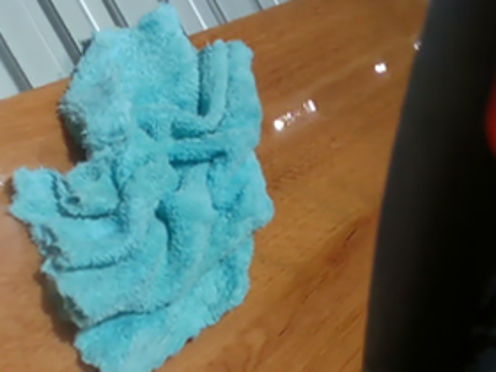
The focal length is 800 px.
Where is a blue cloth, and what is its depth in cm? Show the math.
Pixel: (146, 218)
Edge pixels: (91, 44), (217, 319)
Apparent size = sqrt((217 - 91)^2 + (319 - 44)^2) = 302 px
Real size: about 17.1 cm
Depth = focal length * real size / apparent size = 800 * 17.1 / 302 = 45.3 cm
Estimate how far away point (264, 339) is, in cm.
49.5
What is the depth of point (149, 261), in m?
0.416
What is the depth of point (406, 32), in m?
0.727
